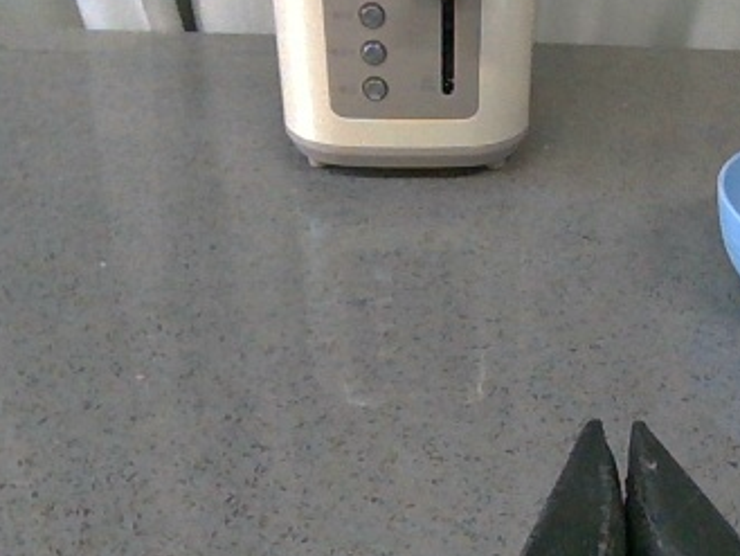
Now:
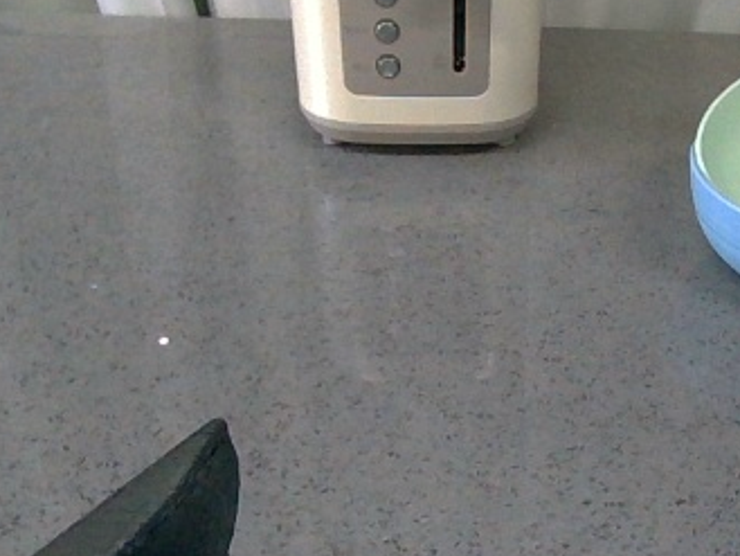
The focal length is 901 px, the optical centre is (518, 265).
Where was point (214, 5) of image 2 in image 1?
[200, 19]
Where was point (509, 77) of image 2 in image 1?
[499, 99]
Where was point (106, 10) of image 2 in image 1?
[90, 24]
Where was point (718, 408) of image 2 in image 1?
[713, 449]
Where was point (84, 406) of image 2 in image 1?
[55, 448]
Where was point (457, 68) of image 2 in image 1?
[446, 90]
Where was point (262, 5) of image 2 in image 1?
[248, 19]
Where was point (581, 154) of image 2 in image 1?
[573, 176]
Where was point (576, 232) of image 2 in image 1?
[568, 260]
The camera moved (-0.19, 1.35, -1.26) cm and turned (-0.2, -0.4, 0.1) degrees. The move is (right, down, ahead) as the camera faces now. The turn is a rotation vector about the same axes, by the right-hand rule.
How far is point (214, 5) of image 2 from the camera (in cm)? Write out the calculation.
Match in image 1: (200, 19)
Lens distortion: small
Corrected for the turn = (200, 19) rotated by (0.2, 0.4, -0.1) degrees = (206, 17)
Disparity in y = 17 − 5 = 12 px
Pixels from centre = 17 − 265 = -248 px
Depth = (focal length × move down − pixels from centre × move ahead) ÷ disparity = (901 × 1.35 − (-248) × (-1.26)) ÷ 12 = (1216.35 − 312.48) ÷ 12 = 903.87 ÷ 12 = 75.3 cm
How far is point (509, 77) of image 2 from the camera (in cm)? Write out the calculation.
Match in image 1: (499, 99)
Lens distortion: small
Corrected for the turn = (499, 99) rotated by (0.2, 0.4, -0.1) degrees = (505, 96)
Disparity in y = 96 − 77 = 19 px
Pixels from centre = 96 − 265 = -169 px
Depth = (focal length × move down − pixels from centre × move ahead) ÷ disparity = (901 × 1.35 − (-169) × (-1.26)) ÷ 19 = (1216.35 − 212.94) ÷ 19 = 1003.41 ÷ 19 = 52.8 cm
